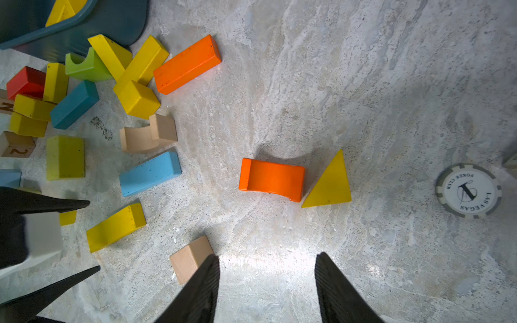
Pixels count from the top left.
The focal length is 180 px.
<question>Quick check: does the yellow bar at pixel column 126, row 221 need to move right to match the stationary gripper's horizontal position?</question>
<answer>Yes.</answer>
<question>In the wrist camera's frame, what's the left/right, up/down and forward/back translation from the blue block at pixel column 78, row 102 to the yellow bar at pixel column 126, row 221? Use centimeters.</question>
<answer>10.6 cm right, then 15.4 cm down, then 4.4 cm back.</answer>
